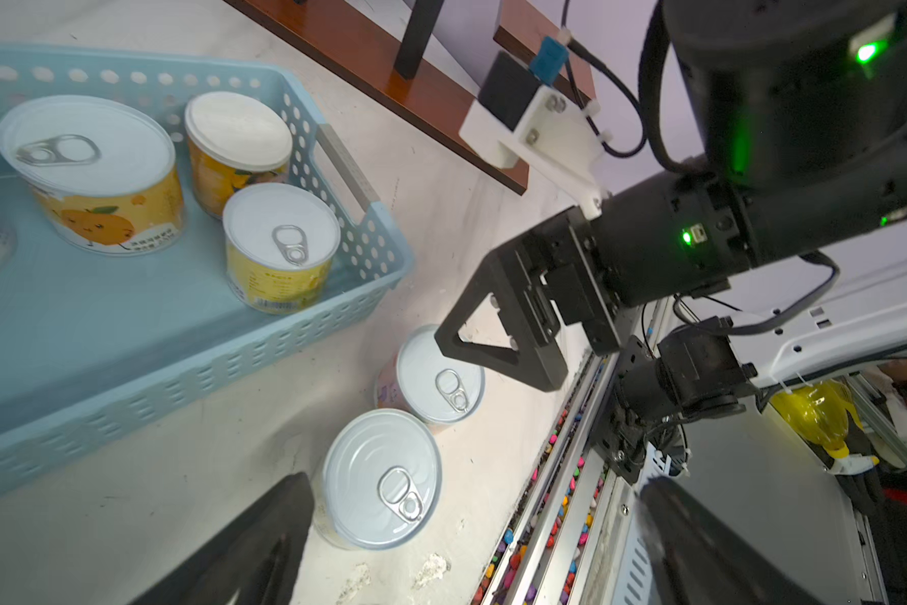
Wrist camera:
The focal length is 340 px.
> How much do I need to move up or down, in my own frame, to center the gripper on the yellow-labelled can at (280, 223) (millimeters)?
21 up
> Robot self-check: advance 50 mm in gripper direction; still short of the light blue basket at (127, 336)?
yes
> Which way to the light blue basket from the tool tip, left or right?
left
> side-to-side offset of the yellow-labelled can at (280, 223) from fingertips
I need it in millimeters.
147 to the left
> Find the depth of the yellow-labelled can at (280, 223). I need it in millimeters.
253
